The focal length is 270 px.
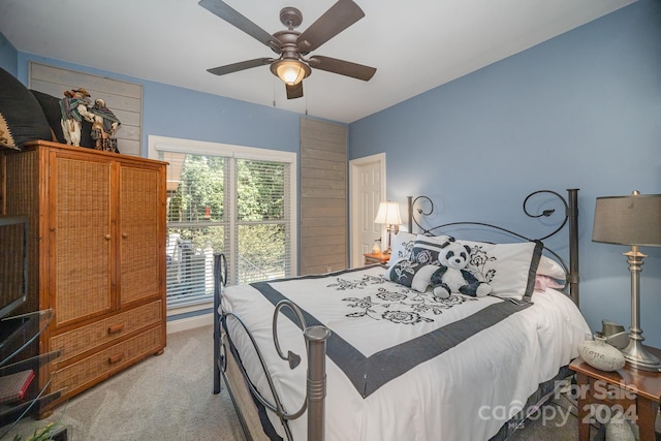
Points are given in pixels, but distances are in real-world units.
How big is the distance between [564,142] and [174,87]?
3.78 m

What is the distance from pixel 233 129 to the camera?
11.0ft

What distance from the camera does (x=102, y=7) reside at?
1854 mm

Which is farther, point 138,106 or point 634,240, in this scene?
point 138,106

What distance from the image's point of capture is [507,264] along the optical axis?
6.47 feet

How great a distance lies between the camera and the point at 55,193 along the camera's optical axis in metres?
1.84

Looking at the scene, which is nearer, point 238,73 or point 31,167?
point 31,167

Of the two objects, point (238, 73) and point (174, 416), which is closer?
point (174, 416)

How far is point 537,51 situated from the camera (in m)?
2.24

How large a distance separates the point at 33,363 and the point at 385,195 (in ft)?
11.3

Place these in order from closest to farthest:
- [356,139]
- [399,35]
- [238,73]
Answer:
[399,35] → [238,73] → [356,139]

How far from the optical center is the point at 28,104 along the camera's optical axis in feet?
6.11

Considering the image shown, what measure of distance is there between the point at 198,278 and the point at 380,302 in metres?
2.36

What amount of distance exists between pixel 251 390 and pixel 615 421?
1837 mm

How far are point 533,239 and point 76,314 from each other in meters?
3.62

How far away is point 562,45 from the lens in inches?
83.0

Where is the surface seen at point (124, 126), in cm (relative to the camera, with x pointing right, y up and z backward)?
(-211, 96, -276)

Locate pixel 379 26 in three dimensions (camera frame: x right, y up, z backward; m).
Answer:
(0.37, 1.45, -2.01)

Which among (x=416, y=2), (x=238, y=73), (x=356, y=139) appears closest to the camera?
(x=416, y=2)

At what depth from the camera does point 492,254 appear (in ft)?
6.86

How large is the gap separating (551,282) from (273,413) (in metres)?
2.12

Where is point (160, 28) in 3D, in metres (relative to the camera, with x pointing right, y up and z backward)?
(-1.30, 1.47, -2.06)

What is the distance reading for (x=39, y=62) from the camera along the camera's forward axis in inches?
94.9
